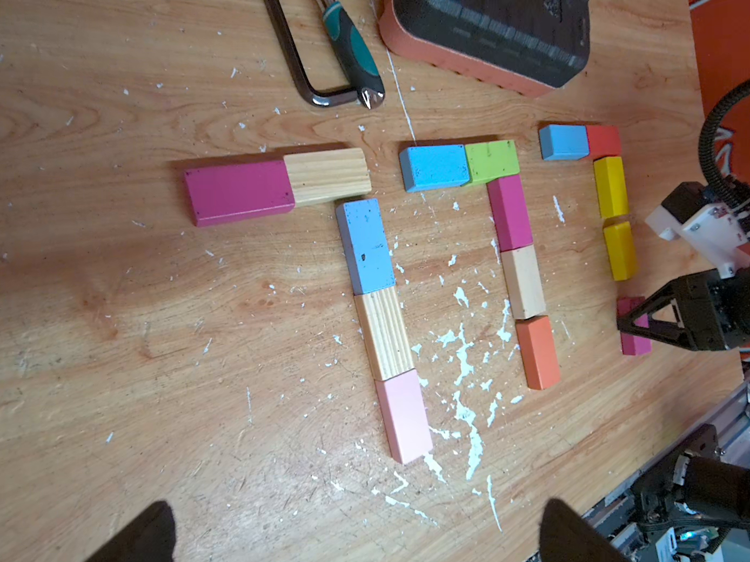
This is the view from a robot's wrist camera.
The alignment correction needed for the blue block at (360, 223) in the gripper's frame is 3 mm to the right and 26 mm up.
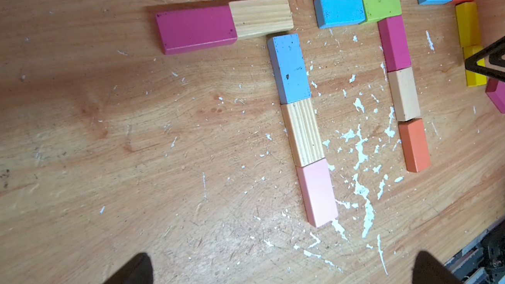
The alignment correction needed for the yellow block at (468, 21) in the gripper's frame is 279 mm to the right and 33 mm up.
